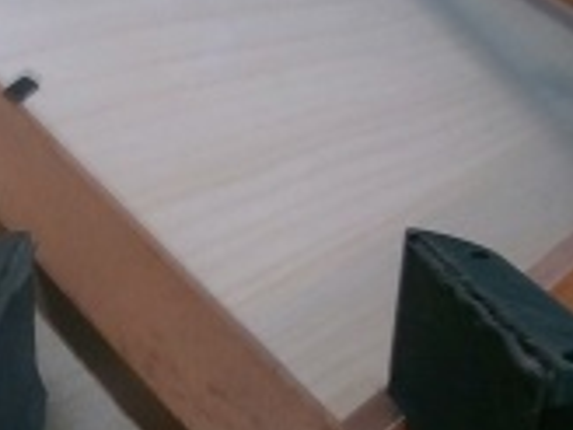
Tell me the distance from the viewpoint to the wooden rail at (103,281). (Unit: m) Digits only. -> 0.092
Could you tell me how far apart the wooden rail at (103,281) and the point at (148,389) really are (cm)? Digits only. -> 1.6
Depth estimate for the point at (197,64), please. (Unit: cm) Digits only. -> 21.0
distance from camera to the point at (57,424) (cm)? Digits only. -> 12.6
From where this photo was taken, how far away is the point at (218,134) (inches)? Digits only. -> 7.6
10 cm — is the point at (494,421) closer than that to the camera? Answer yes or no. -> Yes.
